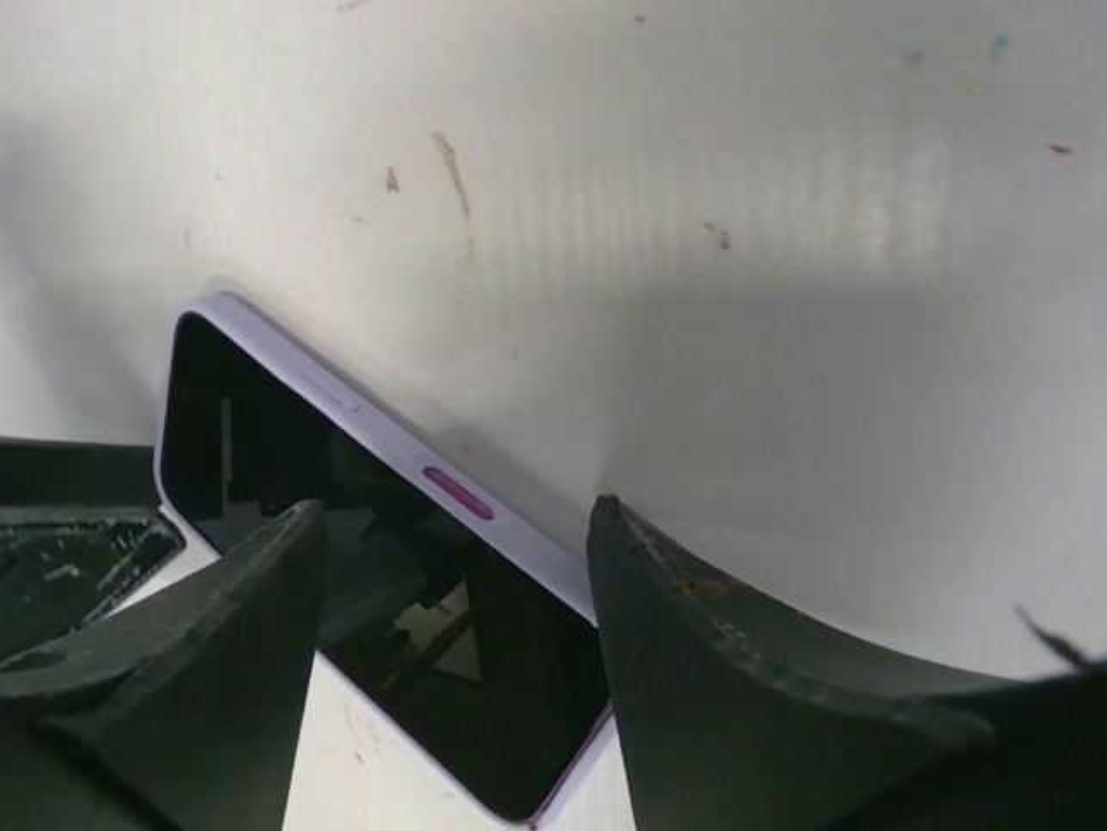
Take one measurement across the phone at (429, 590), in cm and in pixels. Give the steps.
Physical size ≈ 15.3 cm
Endpoints: (171, 356), (600, 745)
Apparent size = √((600 - 171)² + (745 - 356)²) = 579 px
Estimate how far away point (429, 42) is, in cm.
15.1
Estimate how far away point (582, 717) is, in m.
0.164
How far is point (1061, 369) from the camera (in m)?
0.105
